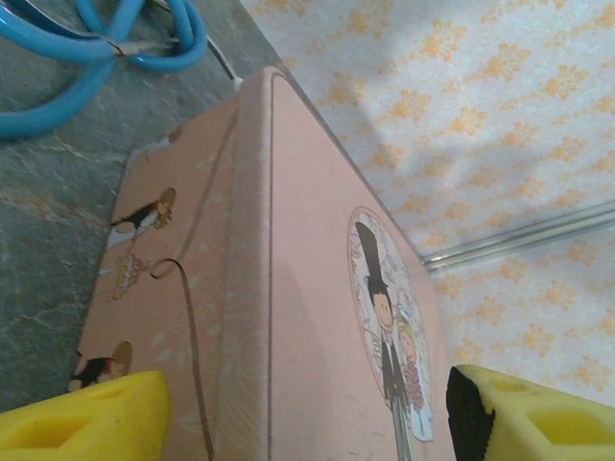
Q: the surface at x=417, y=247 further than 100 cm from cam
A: No.
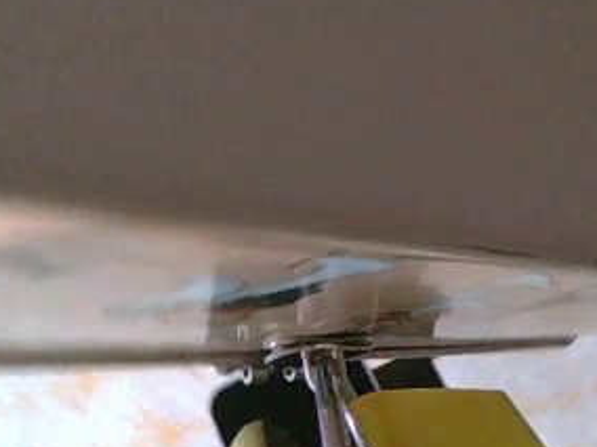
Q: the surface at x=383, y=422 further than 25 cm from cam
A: No.
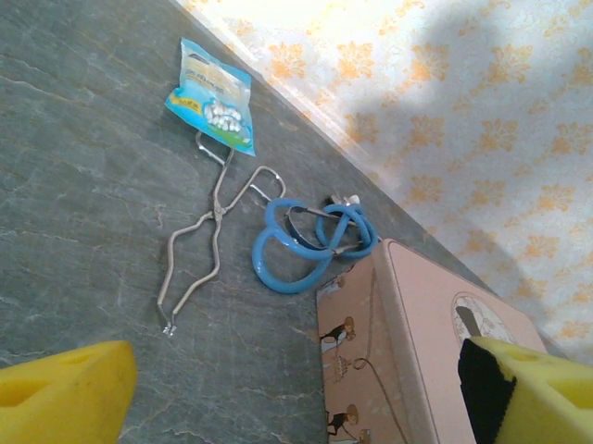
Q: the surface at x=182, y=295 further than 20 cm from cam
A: Yes.
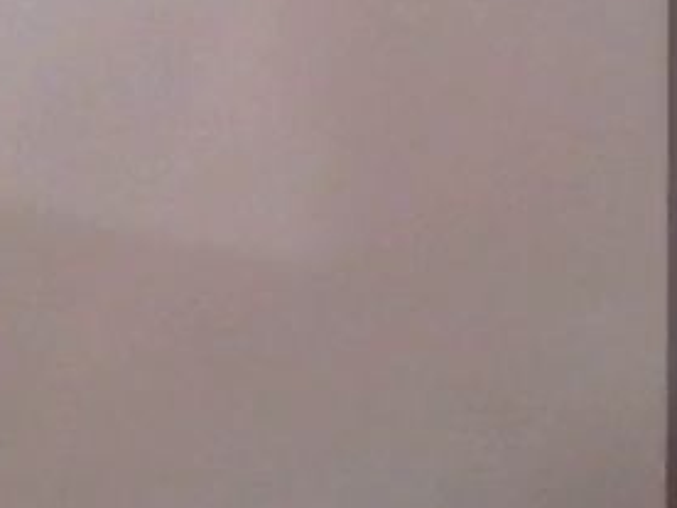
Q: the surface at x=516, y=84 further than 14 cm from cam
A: No.
